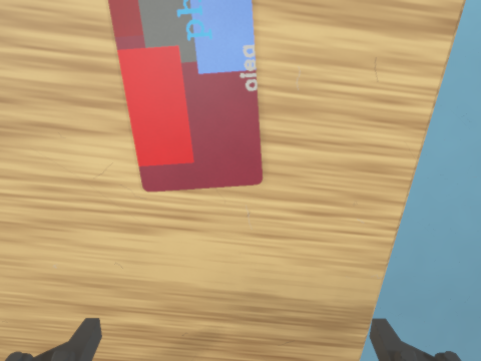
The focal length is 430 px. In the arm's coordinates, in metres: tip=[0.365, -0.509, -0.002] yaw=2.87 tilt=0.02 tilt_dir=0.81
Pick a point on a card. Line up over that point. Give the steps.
Card: at (190, 91)
Going straight down, the gripper lands at: (239, 261)
Error right in the image ≈ -0.021 m
Error up in the image ≈ 0.082 m
Image right, in the arm's axes = (cos(yaw), sin(yaw)) = (cos(2.87), sin(2.87)) = (-0.963, 0.268)
Image up, in the arm's axes = (-sin(yaw), cos(yaw)) = (-0.268, -0.963)
Move = error right * image right + error up * image up = -0.021 * (-0.963, 0.268) + 0.082 * (-0.268, -0.963) = (-0.002, -0.085) m
Goal = tip + move = (0.365, -0.509) + (-0.002, -0.085) = (0.363, -0.594) m
Length of the move = sqrt((-0.002)^2 + (-0.085)^2) = 0.085 m
Lined up already (within 0.02 m)? 0.085 >= 0.02, so no
